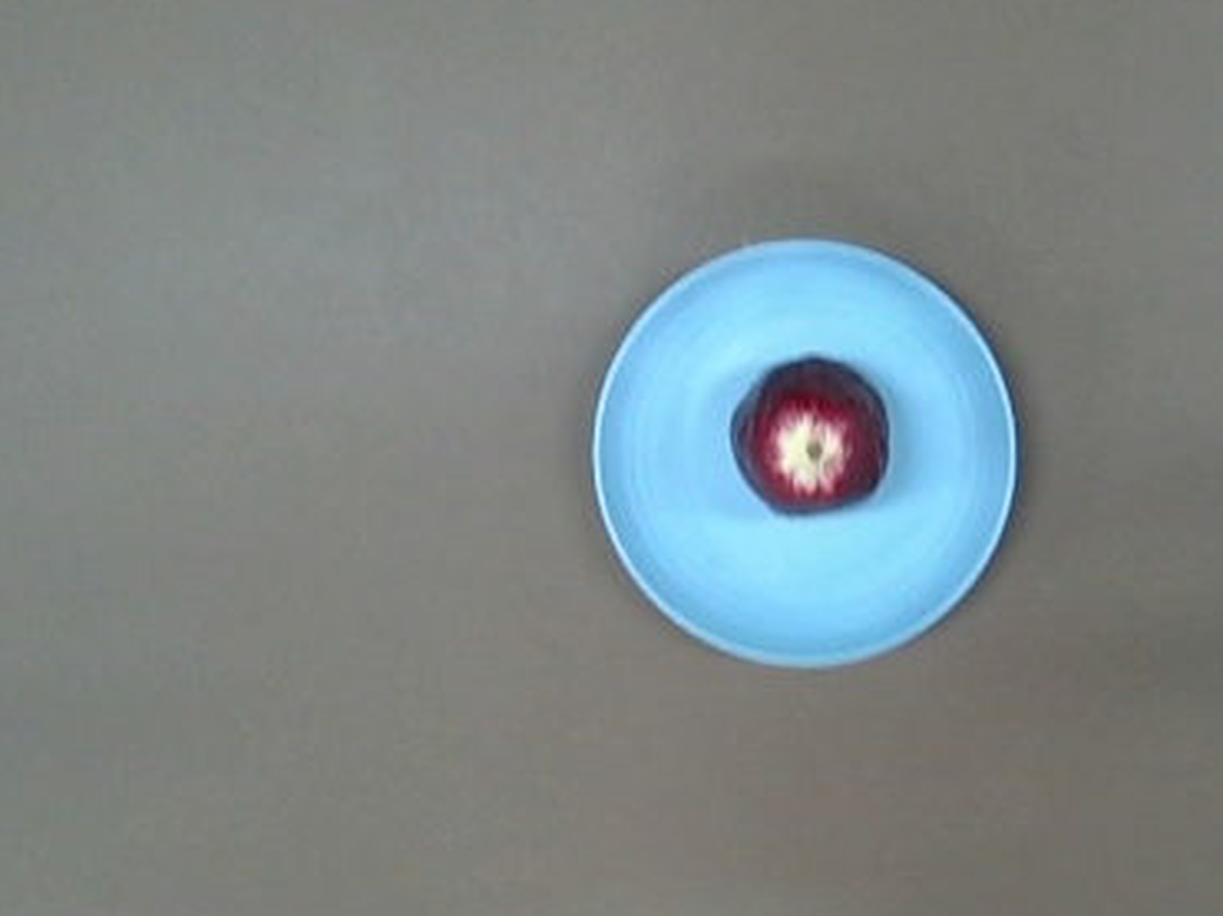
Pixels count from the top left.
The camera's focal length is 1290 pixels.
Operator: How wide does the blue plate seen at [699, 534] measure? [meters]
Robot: 0.202 m.
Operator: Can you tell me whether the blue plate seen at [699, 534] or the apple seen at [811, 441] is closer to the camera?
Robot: The apple.
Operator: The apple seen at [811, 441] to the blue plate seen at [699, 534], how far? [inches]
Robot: 4.5 in.
